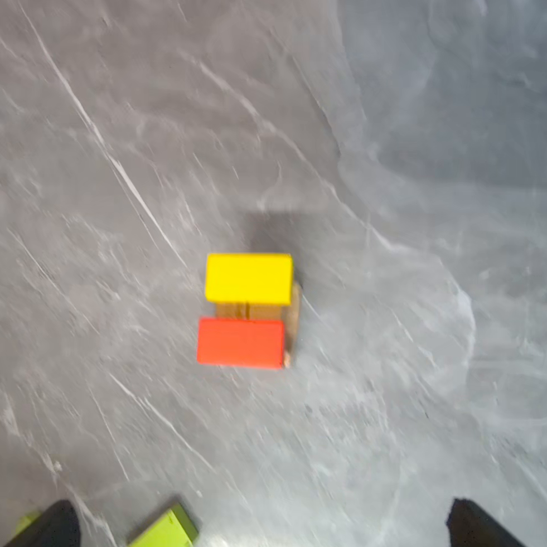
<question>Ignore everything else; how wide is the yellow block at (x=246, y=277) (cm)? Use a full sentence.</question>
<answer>The yellow block at (x=246, y=277) has a width of 3 centimetres.</answer>
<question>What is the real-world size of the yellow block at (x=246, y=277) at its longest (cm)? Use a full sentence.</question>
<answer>A ruler laid along the yellow block at (x=246, y=277) would read about 6 centimetres.</answer>
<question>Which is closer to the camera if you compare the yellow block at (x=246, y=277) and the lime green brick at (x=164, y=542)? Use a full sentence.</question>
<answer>When the yellow block at (x=246, y=277) and the lime green brick at (x=164, y=542) are compared by distance to the camera, the closer is the yellow block.</answer>
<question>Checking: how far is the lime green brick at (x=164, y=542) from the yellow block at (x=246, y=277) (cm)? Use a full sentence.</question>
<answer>The real-world distance between the lime green brick at (x=164, y=542) and the yellow block at (x=246, y=277) is approximately 21 centimetres.</answer>
